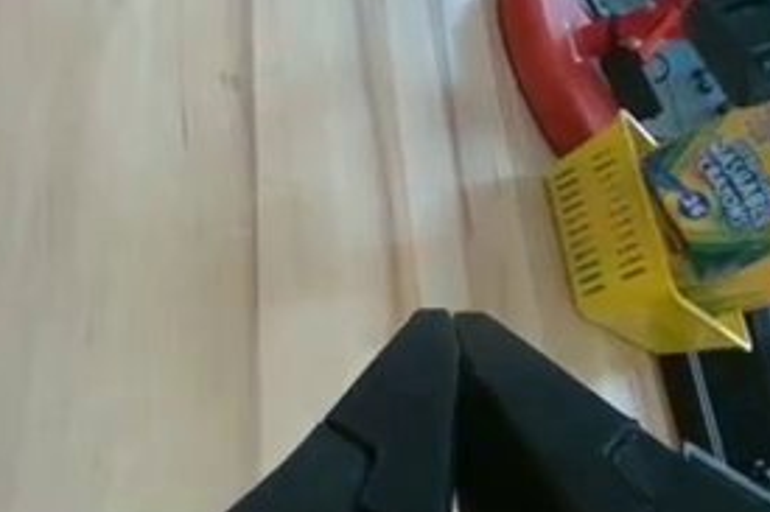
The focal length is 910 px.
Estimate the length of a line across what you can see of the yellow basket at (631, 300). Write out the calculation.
Physical span ~ 13.3 cm
Edge pixels: (576, 150), (680, 352)
Span in the image = sqrt((680 - 576)**2 + (352 - 150)**2) = 227 px
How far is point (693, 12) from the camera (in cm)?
40.5
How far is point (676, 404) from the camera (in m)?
0.575
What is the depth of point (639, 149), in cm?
50.2
